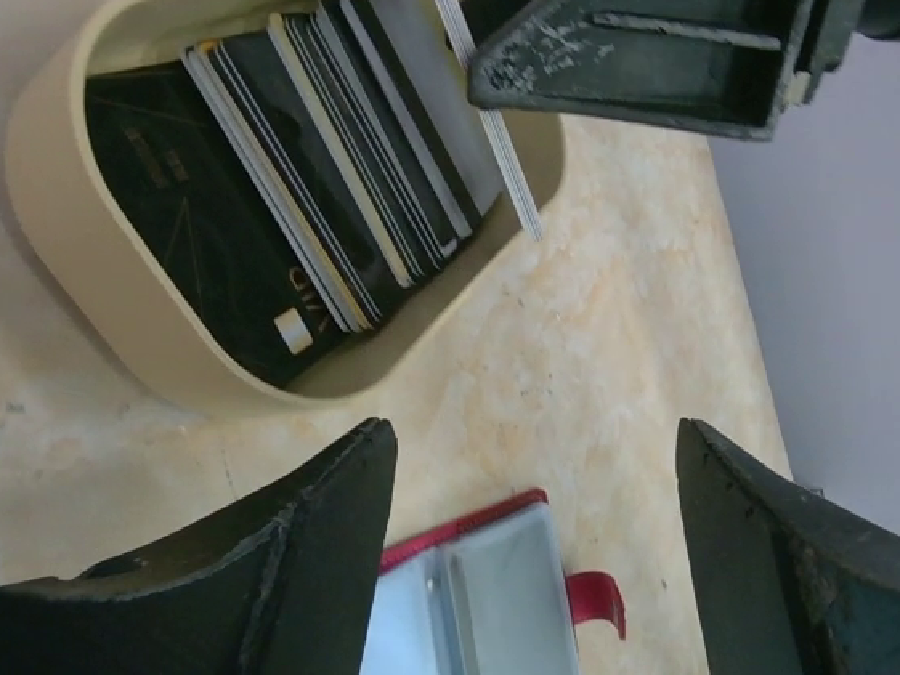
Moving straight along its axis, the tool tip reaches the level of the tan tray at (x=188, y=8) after 8.0 cm.
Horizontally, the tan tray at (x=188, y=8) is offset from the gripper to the left.
